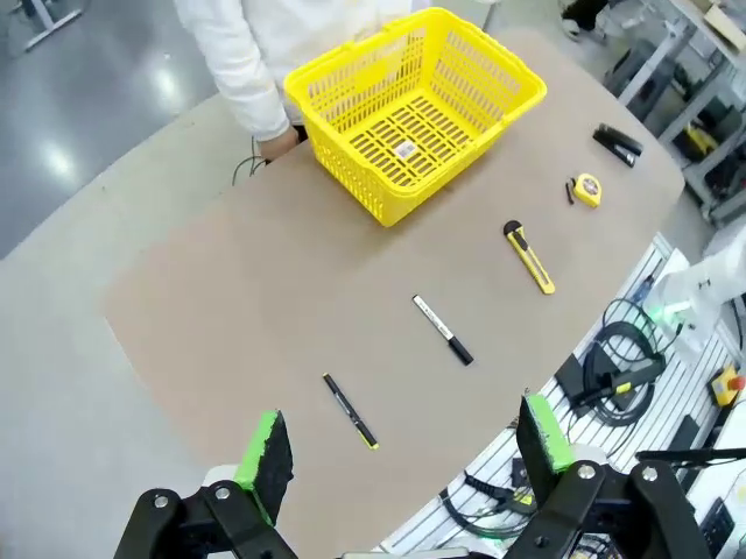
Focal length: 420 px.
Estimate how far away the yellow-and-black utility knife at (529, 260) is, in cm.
73.4
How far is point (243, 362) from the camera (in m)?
0.609
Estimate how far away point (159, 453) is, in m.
1.328
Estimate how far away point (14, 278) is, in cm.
144.5
